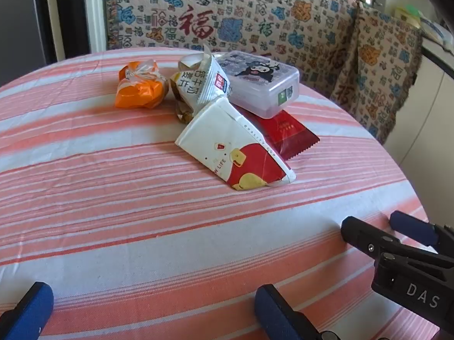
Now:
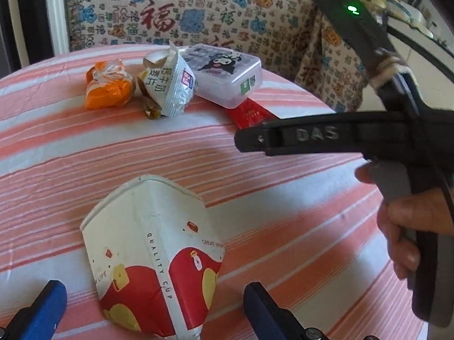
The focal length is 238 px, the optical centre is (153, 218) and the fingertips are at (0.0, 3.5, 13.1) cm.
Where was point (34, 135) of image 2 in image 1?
[61, 129]
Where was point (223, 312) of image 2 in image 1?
[235, 335]
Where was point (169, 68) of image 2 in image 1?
[202, 71]
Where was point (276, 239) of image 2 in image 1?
[301, 262]
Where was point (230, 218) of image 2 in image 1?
[255, 235]
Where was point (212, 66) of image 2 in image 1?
[249, 73]
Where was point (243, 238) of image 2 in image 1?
[266, 257]
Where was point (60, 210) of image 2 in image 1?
[77, 208]
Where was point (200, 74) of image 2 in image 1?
[237, 79]
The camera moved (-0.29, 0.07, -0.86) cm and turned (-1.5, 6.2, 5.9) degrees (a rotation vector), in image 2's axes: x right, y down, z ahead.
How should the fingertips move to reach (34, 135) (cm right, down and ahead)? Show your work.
Same point in image 1: (61, 129)
Lens distortion: too large to triangulate
Depth ≈ 19.2 cm
Right of the camera ≈ -11.1 cm
Down from the camera ≈ -7.7 cm
Offset = (right, down, depth) − fingertips = (-11.1, -7.7, 19.2) − (0.0, 3.5, 13.1) = (-11.1, -11.2, 6.1) cm
Between the fingers? no
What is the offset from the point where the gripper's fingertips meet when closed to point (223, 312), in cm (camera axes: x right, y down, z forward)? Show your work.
Same point in image 1: (235, 335)
Lens distortion: too large to triangulate
Depth ≈ 11.1 cm
Right of the camera ≈ 3.6 cm
Down from the camera ≈ 4.8 cm
Offset = (right, down, depth) − fingertips = (3.6, 4.8, 11.1) − (0.0, 3.5, 13.1) = (3.6, 1.3, -2.0) cm
Between the fingers? maybe
